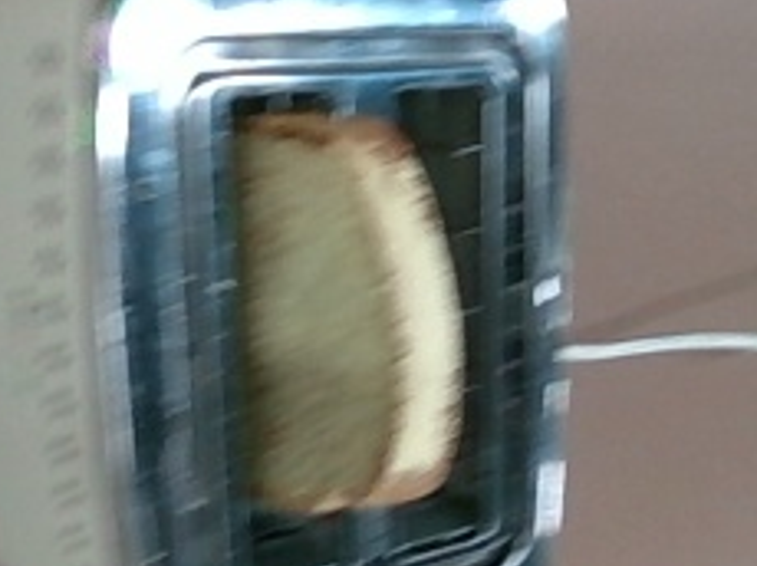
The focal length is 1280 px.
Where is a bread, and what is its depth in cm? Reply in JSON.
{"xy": [350, 314], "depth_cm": 32.1}
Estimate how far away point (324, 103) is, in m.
0.337
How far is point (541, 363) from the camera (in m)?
0.400
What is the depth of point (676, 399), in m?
0.699
